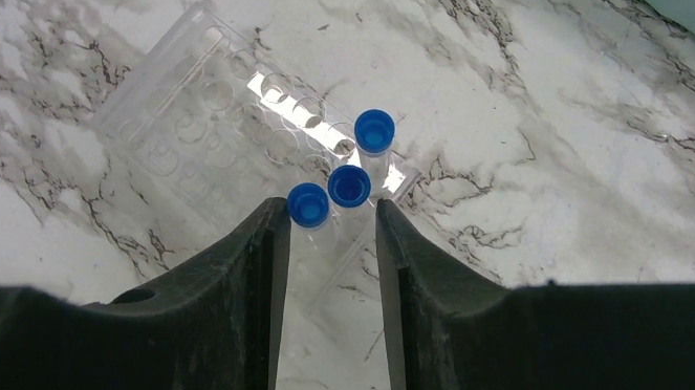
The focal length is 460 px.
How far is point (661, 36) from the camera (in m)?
0.233
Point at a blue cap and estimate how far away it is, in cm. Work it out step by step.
Pixel: (373, 127)
Edge pixels: (374, 109), (374, 153)
Span in pixels = 153 - 109 = 44 px
Physical span ~ 1.4 cm
Distance = focal length * physical span / span in pixels = 460 * 1.4 / 44 = 14.6 cm
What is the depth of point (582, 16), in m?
0.238
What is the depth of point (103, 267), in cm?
22.5
